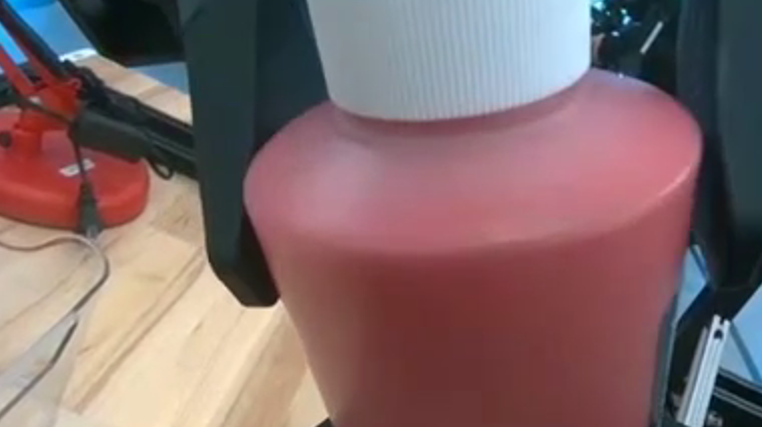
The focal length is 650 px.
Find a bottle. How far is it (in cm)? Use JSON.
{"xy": [470, 195], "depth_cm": 5.7}
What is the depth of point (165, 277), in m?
0.52
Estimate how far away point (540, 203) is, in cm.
5.6
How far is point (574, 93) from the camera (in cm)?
6.3
